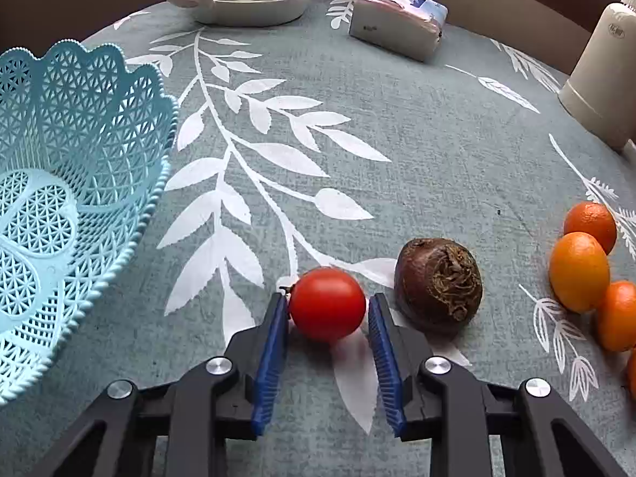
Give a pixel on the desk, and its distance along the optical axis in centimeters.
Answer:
<437, 147>, 20.9 centimeters
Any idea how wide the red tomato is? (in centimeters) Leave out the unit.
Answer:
2.6
